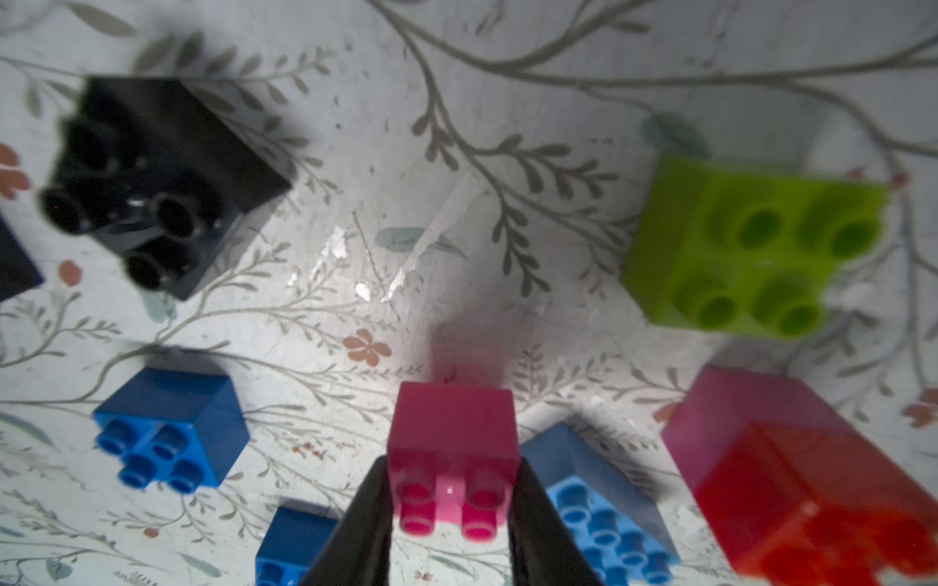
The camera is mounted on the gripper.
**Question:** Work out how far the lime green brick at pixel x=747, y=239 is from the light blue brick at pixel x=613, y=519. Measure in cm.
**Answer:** My estimate is 9.2 cm.

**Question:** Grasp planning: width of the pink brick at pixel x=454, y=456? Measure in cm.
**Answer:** Probably around 3.1 cm.

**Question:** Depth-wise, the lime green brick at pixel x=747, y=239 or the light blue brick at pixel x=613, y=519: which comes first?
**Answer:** The nearer one is the lime green brick.

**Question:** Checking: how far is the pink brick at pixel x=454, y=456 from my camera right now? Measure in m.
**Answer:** The depth is 0.077 m.

